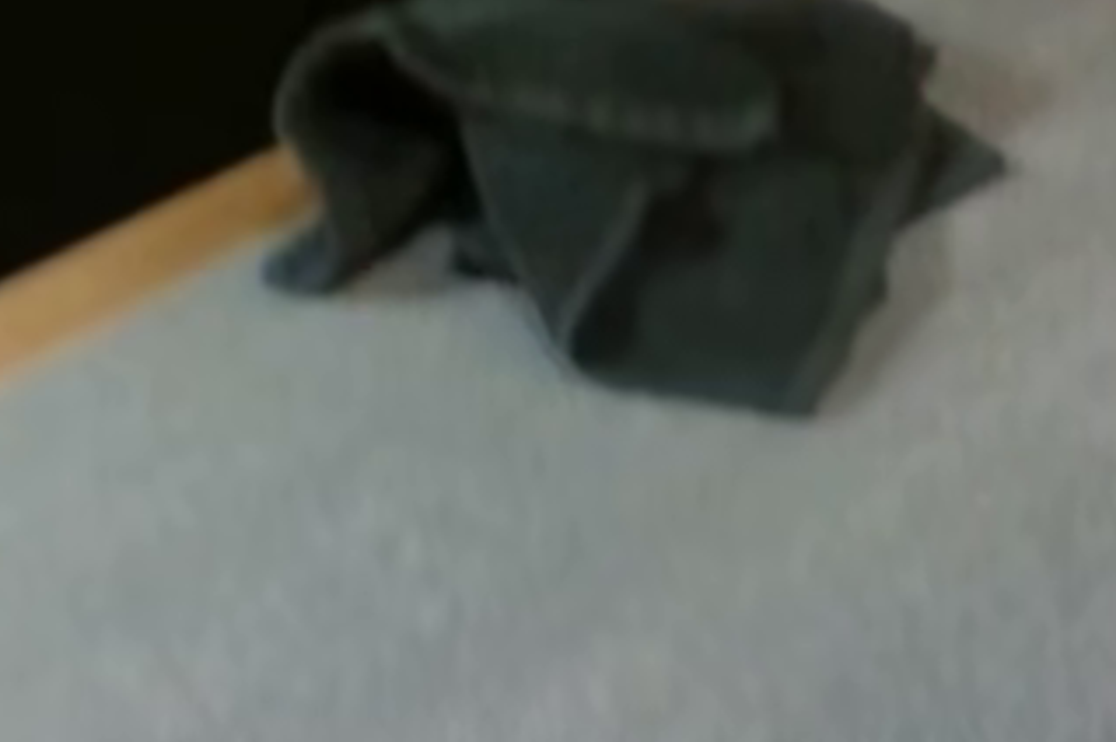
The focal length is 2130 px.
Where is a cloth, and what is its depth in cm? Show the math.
Pixel: (697, 169)
Endpoints: (279, 111), (911, 216)
Span in pixels = sqrt((911 - 279)**2 + (216 - 111)**2) = 641 px
True span ~ 21.6 cm
Distance from the camera = focal length * true span / span in pixels = 2130 * 21.6 / 641 = 71.8 cm
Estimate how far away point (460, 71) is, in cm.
72.0
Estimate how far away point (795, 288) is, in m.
0.686
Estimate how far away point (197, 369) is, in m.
0.705
